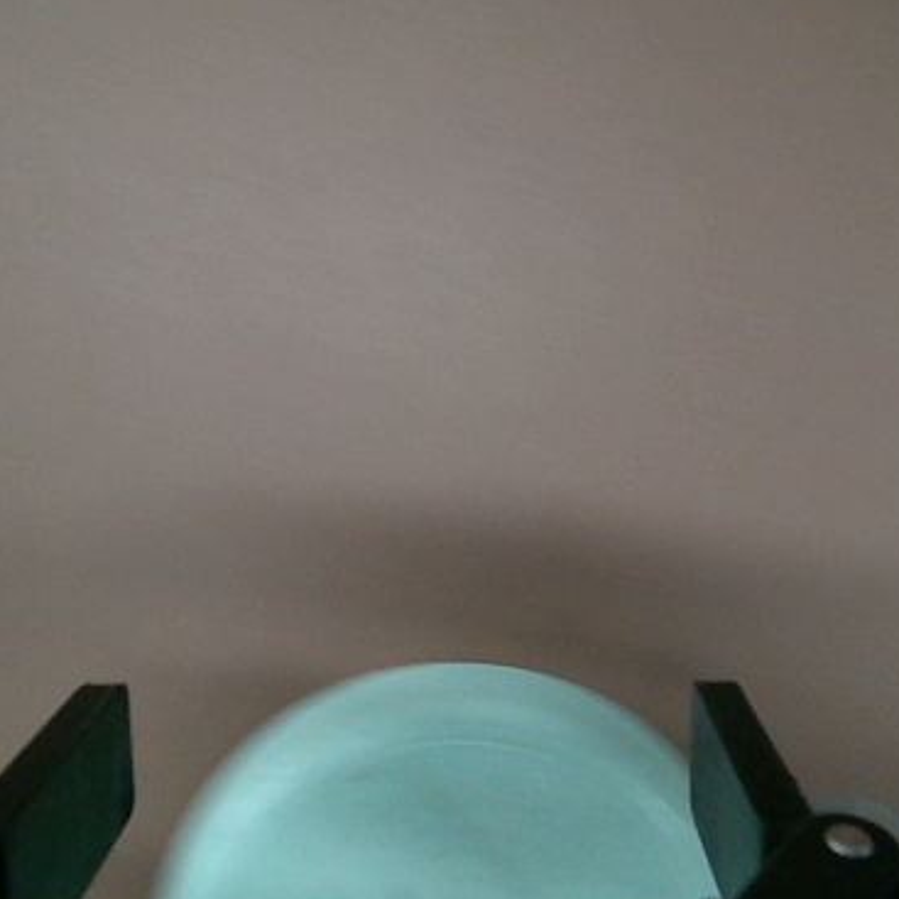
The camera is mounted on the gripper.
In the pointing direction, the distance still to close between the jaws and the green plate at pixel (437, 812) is 10.9 centimeters.
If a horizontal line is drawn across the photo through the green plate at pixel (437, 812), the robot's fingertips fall above it.
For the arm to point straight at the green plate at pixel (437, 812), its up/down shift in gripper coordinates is 8.7 centimeters down.
